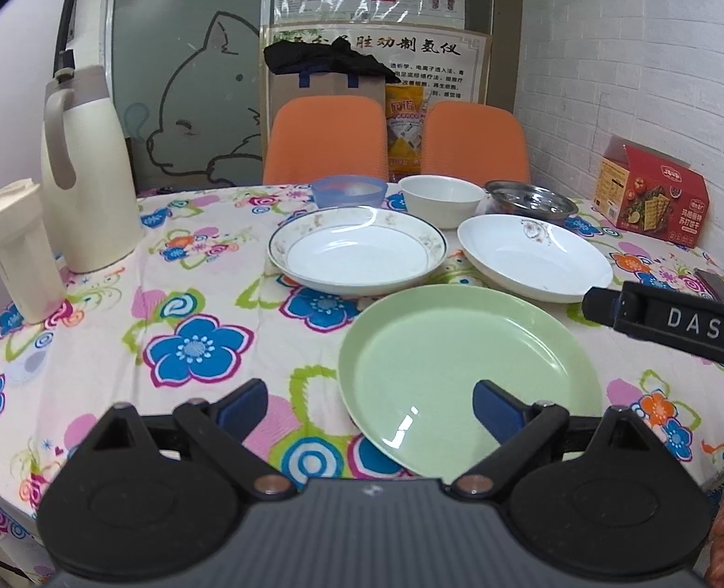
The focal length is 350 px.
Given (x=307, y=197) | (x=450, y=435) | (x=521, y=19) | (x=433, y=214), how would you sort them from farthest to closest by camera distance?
(x=521, y=19), (x=307, y=197), (x=433, y=214), (x=450, y=435)

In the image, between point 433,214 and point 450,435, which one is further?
point 433,214

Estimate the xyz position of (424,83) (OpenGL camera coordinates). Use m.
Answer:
(0.253, 0.889, -1.243)

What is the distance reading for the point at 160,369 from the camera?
8.85 inches

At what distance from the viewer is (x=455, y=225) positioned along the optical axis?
0.42 metres

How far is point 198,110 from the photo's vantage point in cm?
129.5

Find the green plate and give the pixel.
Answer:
(467, 381)

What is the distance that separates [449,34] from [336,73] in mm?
532

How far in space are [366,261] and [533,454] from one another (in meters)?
0.30

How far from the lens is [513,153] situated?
3.180 ft

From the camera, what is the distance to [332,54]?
104.0cm

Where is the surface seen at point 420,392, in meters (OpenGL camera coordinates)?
(0.038, -0.064, -0.216)

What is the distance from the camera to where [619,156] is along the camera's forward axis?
467 millimetres

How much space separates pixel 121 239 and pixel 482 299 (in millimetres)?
427

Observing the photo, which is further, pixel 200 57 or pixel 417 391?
pixel 200 57

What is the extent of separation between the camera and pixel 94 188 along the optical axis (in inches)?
11.95

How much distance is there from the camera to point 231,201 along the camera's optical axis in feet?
1.72

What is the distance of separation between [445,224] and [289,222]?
0.622ft
